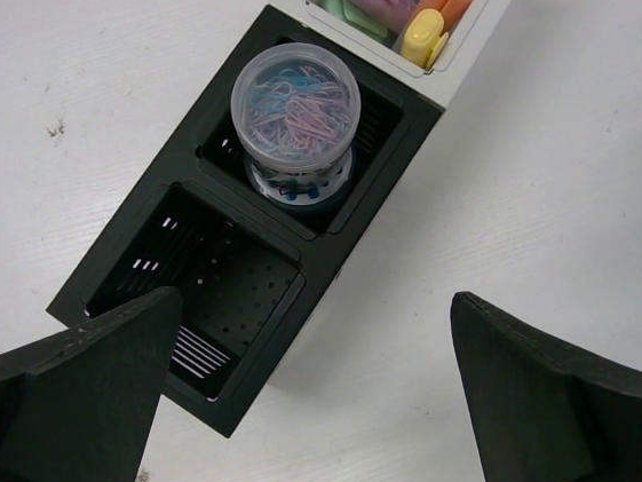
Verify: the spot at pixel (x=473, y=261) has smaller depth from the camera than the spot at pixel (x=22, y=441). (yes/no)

No.

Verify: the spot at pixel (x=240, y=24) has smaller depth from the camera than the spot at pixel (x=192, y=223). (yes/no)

No.

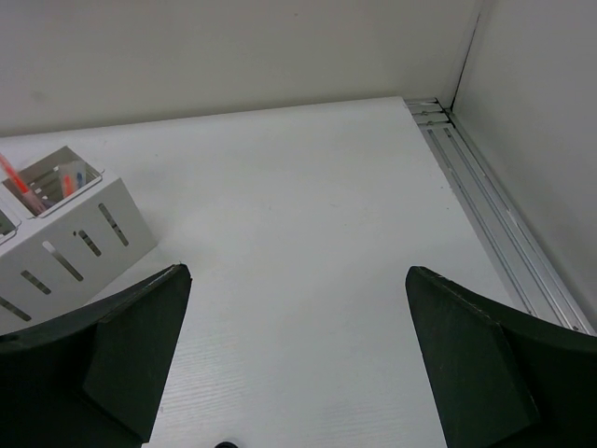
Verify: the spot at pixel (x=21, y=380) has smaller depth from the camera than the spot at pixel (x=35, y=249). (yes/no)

Yes.

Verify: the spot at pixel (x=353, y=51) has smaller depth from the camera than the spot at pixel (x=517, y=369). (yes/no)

No.

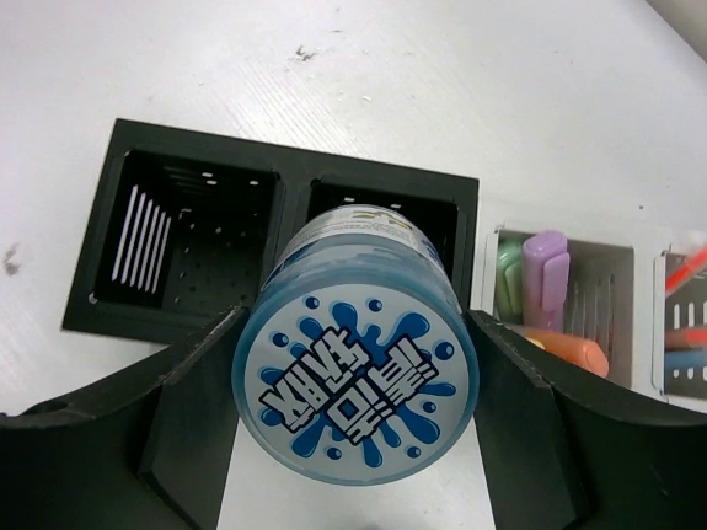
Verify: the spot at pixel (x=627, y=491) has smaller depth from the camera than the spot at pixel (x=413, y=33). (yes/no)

Yes.

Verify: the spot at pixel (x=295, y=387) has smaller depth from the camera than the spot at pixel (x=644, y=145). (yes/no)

Yes.

